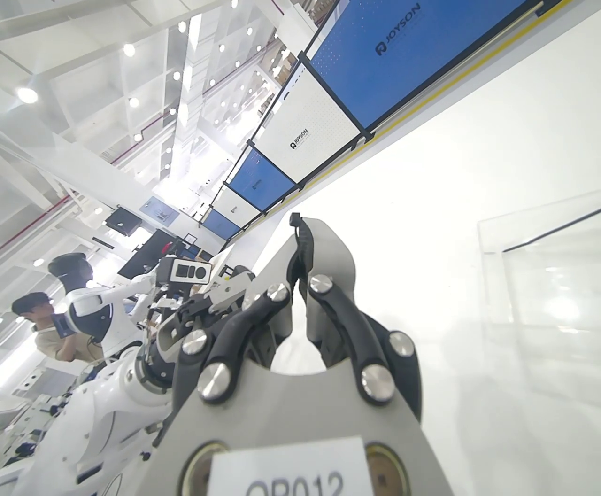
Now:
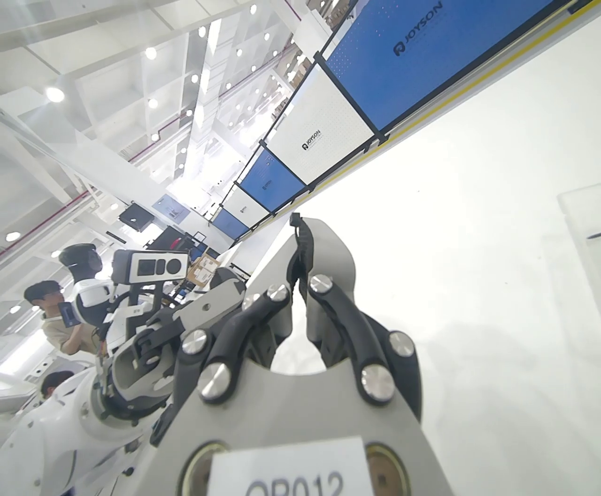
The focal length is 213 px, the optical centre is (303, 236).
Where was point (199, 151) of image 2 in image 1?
[185, 150]
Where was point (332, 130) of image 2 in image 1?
[319, 129]
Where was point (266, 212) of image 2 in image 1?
[257, 211]
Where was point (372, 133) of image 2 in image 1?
[358, 131]
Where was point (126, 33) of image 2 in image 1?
[101, 30]
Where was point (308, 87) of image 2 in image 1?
[293, 85]
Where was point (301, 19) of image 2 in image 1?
[284, 13]
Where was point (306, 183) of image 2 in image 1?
[296, 181]
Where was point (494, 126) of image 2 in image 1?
[454, 147]
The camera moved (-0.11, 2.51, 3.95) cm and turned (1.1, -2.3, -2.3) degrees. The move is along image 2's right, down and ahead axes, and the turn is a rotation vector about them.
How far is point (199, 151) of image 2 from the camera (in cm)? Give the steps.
Same point in image 1: (185, 150)
Lens distortion: small
Corrected for the turn = (185, 150) rotated by (-1.1, 2.3, 2.3) degrees = (200, 152)
Shift in x = 200 - 199 = 1 px, too small to triangulate
Estimated depth: about 628.5 cm
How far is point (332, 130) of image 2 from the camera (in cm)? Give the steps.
Same point in image 1: (319, 129)
Lens distortion: small
Corrected for the turn = (319, 129) rotated by (-1.1, 2.3, 2.3) degrees = (332, 135)
Shift in y = 135 - 130 = 5 px, too small to triangulate
Estimated depth: about 256.5 cm
